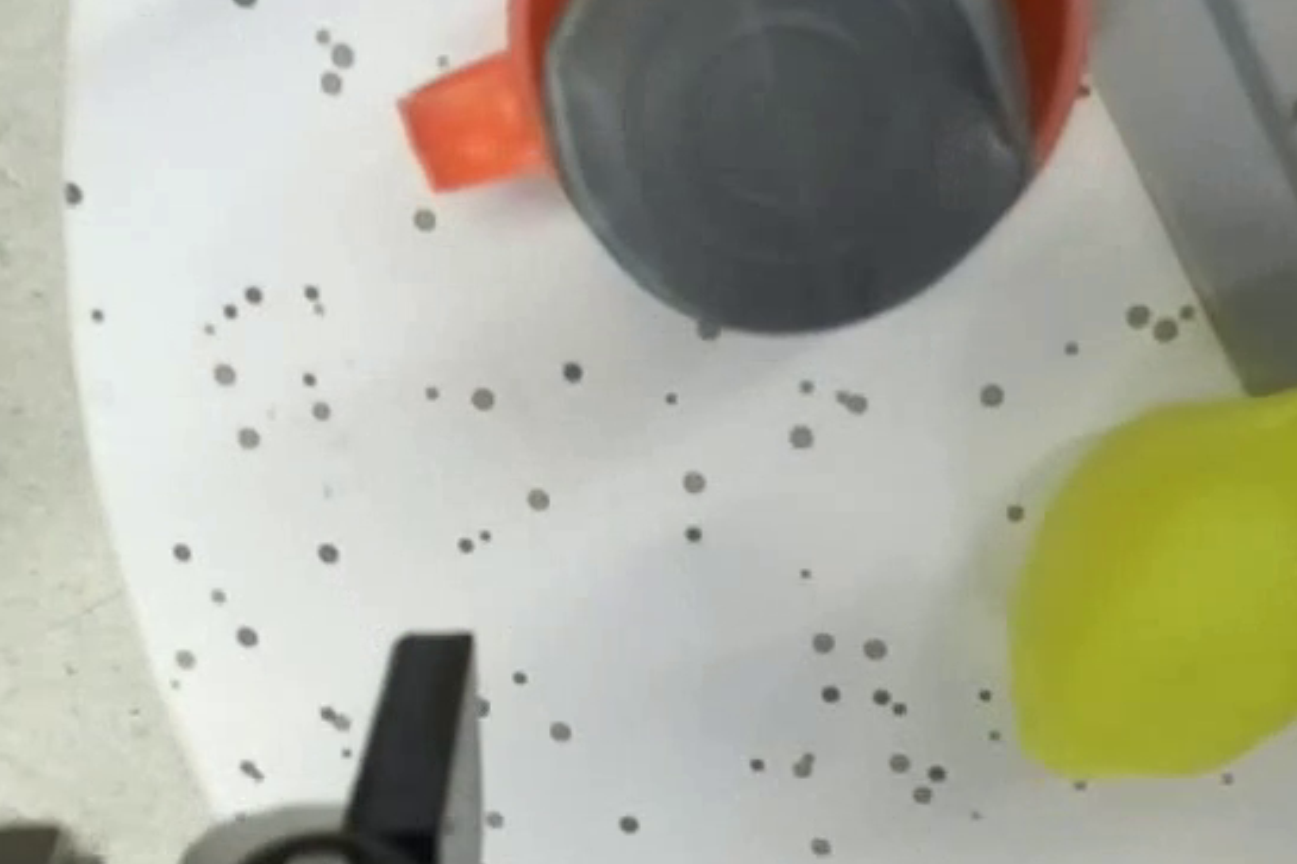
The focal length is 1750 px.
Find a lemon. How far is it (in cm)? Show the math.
Location: (1202, 584)
Opposite edges: (1186, 402), (1217, 767)
Size in pixels = √((1217 − 1186)² + (767 − 402)²) = 366 px
Real size ≈ 4.4 cm
Distance from the camera = focal length × real size / size in pixels = 1750 × 4.4 / 366 = 21.0 cm
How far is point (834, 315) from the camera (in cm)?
16.4
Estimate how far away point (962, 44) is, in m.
0.15
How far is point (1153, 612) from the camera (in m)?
0.20
